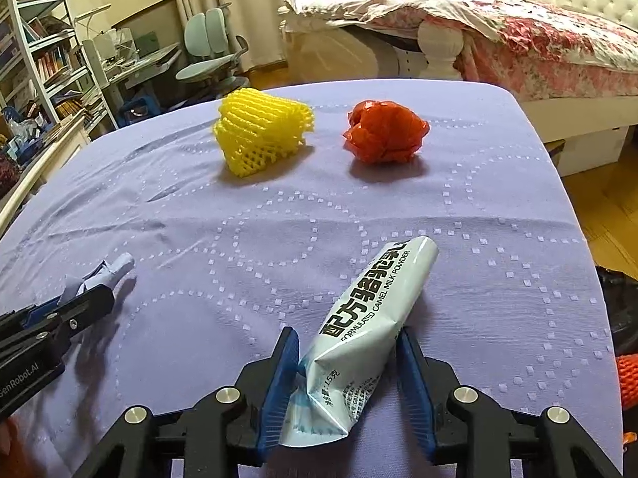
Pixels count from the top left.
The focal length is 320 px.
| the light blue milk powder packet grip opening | 2.6 centimeters |
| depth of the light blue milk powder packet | 10.6 centimeters |
